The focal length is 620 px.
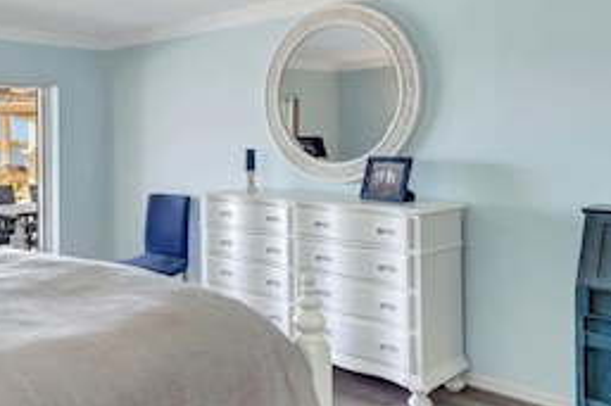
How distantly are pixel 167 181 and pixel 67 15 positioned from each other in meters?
1.61

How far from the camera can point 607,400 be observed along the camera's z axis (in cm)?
309

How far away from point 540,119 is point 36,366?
2913 millimetres

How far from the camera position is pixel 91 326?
68.5 inches

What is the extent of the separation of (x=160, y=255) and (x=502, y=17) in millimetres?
2909

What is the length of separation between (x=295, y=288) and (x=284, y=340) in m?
1.78

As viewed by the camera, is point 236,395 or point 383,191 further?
point 383,191

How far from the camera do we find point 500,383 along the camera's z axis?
3793 mm

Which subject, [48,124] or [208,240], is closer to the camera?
[208,240]

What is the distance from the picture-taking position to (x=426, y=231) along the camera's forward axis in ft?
11.4

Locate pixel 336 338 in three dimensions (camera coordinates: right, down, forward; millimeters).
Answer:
(129, 753, 3762)

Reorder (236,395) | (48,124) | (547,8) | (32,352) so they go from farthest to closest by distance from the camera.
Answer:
(48,124), (547,8), (236,395), (32,352)

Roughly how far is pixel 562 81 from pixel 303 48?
1.57 m

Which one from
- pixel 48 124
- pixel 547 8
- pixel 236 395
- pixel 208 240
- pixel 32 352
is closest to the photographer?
pixel 32 352

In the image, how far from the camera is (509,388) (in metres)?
3.76

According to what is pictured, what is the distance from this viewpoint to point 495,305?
378 centimetres

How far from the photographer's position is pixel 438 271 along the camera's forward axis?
11.9 ft

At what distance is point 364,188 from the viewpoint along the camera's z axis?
3922 millimetres

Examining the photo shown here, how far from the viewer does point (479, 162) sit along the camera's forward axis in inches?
148

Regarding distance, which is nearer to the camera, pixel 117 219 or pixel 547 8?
pixel 547 8

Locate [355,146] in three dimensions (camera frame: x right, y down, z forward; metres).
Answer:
(0.28, -0.38, 4.13)

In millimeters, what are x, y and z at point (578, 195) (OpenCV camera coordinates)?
(1305, -62, 3496)

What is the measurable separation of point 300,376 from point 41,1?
10.3 feet
